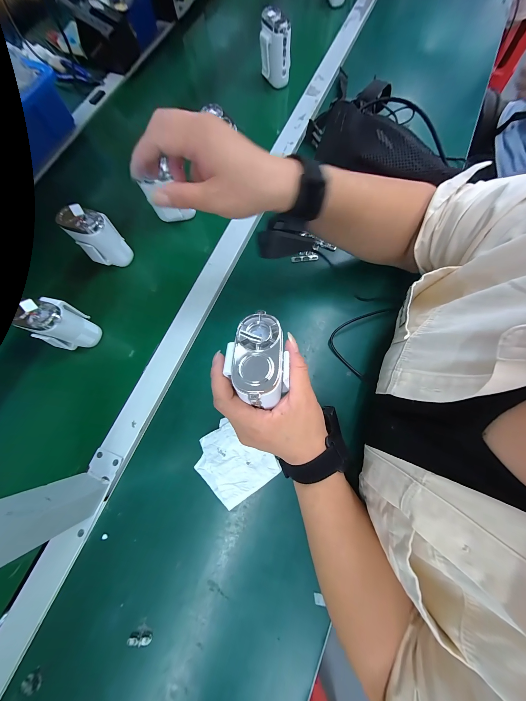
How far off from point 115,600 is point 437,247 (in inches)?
21.49

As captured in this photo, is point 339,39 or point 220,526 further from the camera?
point 339,39

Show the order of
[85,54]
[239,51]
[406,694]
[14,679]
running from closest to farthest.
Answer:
[406,694]
[14,679]
[85,54]
[239,51]

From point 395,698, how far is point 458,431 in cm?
21.6

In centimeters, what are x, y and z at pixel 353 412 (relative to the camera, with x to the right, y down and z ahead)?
(11.9, 8.2, 30.0)

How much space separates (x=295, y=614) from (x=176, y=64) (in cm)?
109.8

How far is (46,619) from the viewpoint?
0.840ft

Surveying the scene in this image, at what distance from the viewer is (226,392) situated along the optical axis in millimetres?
186

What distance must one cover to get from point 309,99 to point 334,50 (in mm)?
147

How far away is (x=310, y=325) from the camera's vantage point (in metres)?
0.347

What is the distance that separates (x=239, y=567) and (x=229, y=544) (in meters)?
0.026

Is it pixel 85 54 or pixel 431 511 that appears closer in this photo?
pixel 431 511

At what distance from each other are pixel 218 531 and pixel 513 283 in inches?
15.02

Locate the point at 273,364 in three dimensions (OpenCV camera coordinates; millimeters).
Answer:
(8, 10, 171)

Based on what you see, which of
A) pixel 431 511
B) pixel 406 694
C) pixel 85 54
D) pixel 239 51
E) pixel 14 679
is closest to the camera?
pixel 431 511

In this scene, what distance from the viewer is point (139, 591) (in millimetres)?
266

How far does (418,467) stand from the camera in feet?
0.568

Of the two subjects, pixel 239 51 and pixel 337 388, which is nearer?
pixel 337 388

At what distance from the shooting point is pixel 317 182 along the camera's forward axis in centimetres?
21.1

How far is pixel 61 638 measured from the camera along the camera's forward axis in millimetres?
254

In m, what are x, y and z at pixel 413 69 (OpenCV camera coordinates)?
(0.381, -0.711, 0.580)

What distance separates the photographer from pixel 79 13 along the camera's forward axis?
45.9 cm

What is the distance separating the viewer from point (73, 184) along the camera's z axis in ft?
1.699
